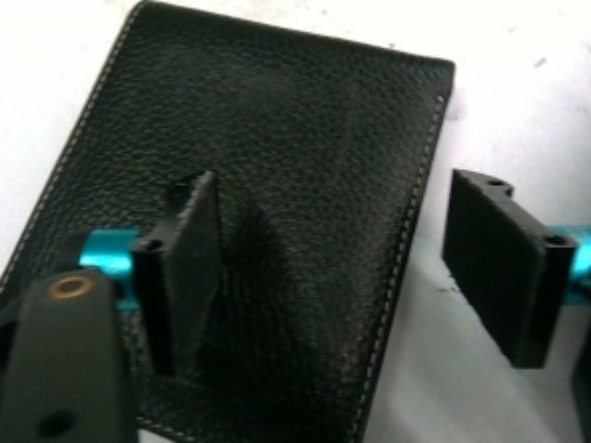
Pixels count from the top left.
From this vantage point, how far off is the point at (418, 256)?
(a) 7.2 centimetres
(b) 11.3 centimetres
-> b
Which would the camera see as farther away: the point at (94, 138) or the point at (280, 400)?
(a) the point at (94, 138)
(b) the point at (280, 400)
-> a
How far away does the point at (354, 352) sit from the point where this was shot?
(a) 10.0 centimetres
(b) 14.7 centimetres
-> a
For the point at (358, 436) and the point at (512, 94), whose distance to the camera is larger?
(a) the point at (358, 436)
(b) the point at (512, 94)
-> b
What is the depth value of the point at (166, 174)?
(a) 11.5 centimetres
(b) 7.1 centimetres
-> a
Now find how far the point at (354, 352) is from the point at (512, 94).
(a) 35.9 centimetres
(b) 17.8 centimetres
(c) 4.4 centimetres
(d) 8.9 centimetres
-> d
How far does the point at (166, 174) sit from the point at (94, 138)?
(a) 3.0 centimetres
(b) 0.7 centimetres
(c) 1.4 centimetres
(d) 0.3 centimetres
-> a
